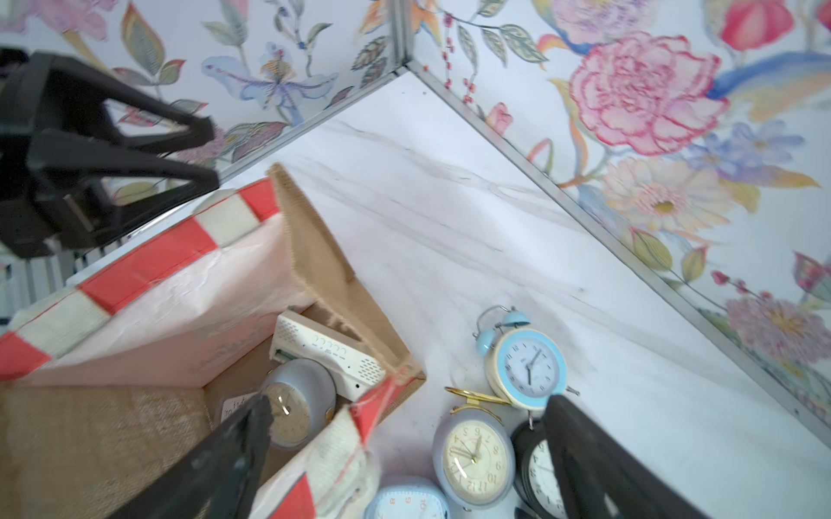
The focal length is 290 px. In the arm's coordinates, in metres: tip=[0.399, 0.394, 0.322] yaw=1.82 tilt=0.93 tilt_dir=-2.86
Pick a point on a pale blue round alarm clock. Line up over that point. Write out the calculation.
Pale blue round alarm clock: at (408, 498)
Going straight down, the gripper lands at: (415, 408)
Error right in the image ≈ -0.008 m
Error up in the image ≈ -0.079 m
Image right, in the arm's axes = (cos(yaw), sin(yaw)) = (cos(1.82), sin(1.82)) = (-0.247, 0.969)
Image up, in the arm's axes = (-sin(yaw), cos(yaw)) = (-0.969, -0.247)
Move = error right · image right + error up · image up = -0.008 · (-0.247, 0.969) + (-0.079) · (-0.969, -0.247) = (0.079, 0.012) m
New position = tip + move = (0.399, 0.394) + (0.079, 0.012) = (0.478, 0.406) m
Distance to move = √(0.079² + 0.012²) = 0.080 m
Lined up before moving (within 0.02 m)? 0.080 ≥ 0.02, so no
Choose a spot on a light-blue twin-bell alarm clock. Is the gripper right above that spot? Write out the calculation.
Light-blue twin-bell alarm clock: at (526, 363)
Going straight down, the gripper lands at: (415, 408)
Error right in the image ≈ 0.127 m
Error up in the image ≈ 0.045 m
Image right, in the arm's axes = (cos(yaw), sin(yaw)) = (cos(1.82), sin(1.82)) = (-0.247, 0.969)
Image up, in the arm's axes = (-sin(yaw), cos(yaw)) = (-0.969, -0.247)
Move = error right · image right + error up · image up = 0.127 · (-0.247, 0.969) + 0.045 · (-0.969, -0.247) = (-0.075, 0.112) m
New position = tip + move = (0.399, 0.394) + (-0.075, 0.112) = (0.324, 0.506) m
Distance to move = √((-0.075)² + 0.112²) = 0.135 m
Lined up (within 0.02 m)? 0.135 ≥ 0.02, so no
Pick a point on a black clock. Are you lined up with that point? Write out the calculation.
Black clock: at (535, 480)
Going straight down, the gripper lands at: (415, 408)
Error right in the image ≈ 0.123 m
Error up in the image ≈ -0.060 m
Image right, in the arm's axes = (cos(yaw), sin(yaw)) = (cos(1.82), sin(1.82)) = (-0.247, 0.969)
Image up, in the arm's axes = (-sin(yaw), cos(yaw)) = (-0.969, -0.247)
Move = error right · image right + error up · image up = 0.123 · (-0.247, 0.969) + (-0.060) · (-0.969, -0.247) = (0.028, 0.134) m
New position = tip + move = (0.399, 0.394) + (0.028, 0.134) = (0.427, 0.528) m
Distance to move = √(0.028² + 0.134²) = 0.137 m
Lined up (within 0.02 m)? 0.137 ≥ 0.02, so no
